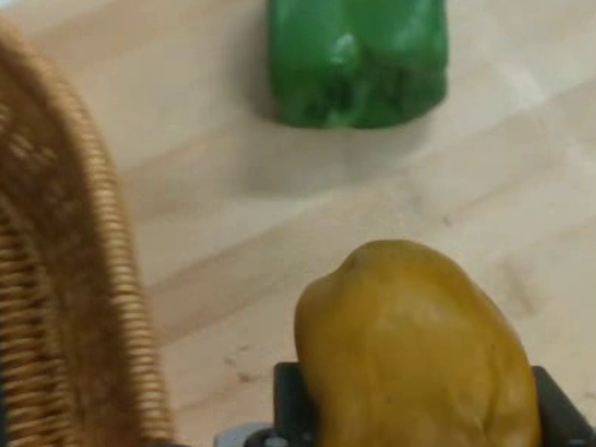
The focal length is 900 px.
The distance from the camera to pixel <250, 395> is 33.1 cm.
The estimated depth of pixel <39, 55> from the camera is 30.6 cm.
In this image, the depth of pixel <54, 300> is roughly 33.9 cm.
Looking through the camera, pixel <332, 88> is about 32.2 cm away.
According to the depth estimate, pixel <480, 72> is 36.0 cm from the camera.
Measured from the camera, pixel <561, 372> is 32.6 cm away.
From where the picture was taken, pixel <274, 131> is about 35.9 cm away.
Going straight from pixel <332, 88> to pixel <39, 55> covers 10.2 cm.
